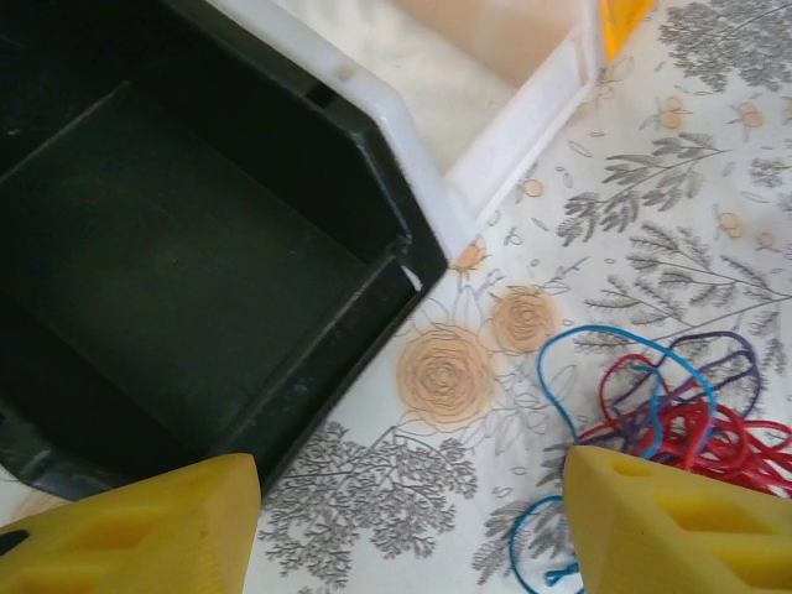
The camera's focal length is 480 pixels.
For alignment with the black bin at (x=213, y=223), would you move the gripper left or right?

Left!

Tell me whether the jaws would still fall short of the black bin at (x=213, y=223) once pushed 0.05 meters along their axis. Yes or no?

Yes.

